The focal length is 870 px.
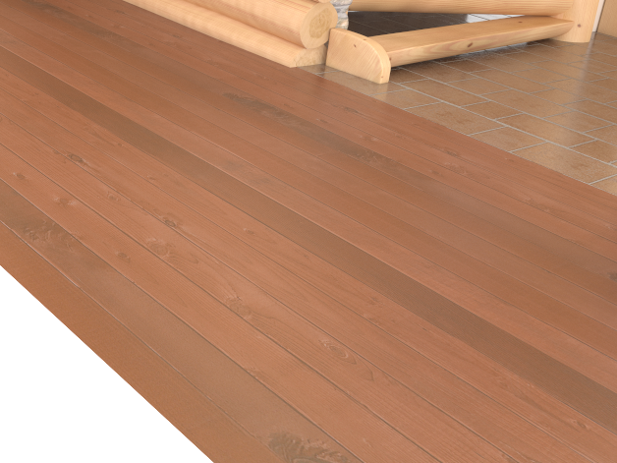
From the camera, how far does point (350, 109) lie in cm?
545

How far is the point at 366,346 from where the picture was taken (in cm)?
300

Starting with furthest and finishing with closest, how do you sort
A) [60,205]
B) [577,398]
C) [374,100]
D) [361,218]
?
[374,100] > [361,218] > [60,205] > [577,398]

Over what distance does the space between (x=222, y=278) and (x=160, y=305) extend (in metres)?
0.32

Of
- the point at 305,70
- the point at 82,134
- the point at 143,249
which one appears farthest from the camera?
the point at 305,70

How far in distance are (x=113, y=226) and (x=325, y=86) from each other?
2658mm

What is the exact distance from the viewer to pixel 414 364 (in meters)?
2.94

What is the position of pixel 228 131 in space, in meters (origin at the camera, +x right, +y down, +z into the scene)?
(-0.44, -0.55, 4.80)

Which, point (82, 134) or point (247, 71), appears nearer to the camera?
point (82, 134)

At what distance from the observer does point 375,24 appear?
312 inches

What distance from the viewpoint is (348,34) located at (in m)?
6.15

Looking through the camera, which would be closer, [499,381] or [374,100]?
[499,381]

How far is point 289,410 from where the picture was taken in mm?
2621

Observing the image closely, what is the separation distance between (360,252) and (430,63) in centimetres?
354

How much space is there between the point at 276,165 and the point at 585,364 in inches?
75.5

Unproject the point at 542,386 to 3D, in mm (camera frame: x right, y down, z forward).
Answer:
(775, 514, 2926)

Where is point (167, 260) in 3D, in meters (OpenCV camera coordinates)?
(-0.55, 0.11, 3.36)

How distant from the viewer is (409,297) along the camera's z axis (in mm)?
3358

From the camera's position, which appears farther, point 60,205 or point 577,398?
point 60,205

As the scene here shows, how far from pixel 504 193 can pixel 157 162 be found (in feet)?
5.78

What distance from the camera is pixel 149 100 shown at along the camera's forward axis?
5096 millimetres

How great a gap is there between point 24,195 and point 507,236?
84.9 inches

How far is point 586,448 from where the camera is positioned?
266 cm
